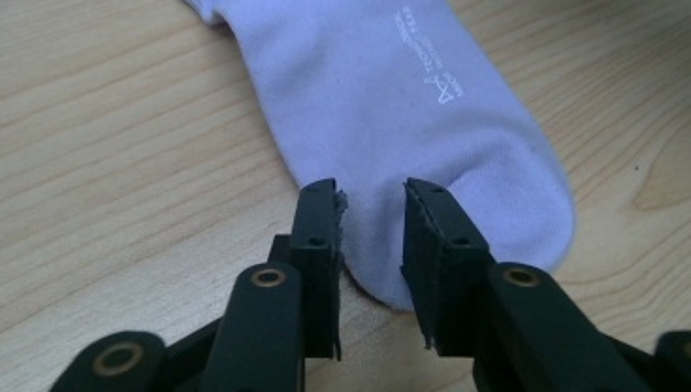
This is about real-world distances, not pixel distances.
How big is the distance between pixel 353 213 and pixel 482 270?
0.122ft

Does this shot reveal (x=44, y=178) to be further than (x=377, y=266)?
Yes

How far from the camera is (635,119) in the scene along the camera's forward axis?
0.472ft

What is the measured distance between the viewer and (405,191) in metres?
0.096

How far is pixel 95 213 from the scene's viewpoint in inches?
4.64

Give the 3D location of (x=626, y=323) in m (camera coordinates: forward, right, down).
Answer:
(0.117, 0.078, 0.035)

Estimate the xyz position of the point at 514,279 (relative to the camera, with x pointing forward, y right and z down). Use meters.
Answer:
(0.071, 0.029, 0.014)

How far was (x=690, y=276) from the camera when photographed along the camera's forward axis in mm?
123

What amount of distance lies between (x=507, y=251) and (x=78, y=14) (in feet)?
0.545

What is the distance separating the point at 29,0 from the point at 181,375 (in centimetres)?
16.2

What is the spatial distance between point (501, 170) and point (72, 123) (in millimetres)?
133

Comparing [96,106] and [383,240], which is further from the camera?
[96,106]

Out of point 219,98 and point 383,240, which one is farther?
point 219,98

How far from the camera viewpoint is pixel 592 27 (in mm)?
159

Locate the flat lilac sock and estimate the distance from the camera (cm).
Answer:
[383, 97], 12.2 cm

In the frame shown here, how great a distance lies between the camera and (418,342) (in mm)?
111

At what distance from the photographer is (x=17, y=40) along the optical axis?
0.139m

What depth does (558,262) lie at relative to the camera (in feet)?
0.350
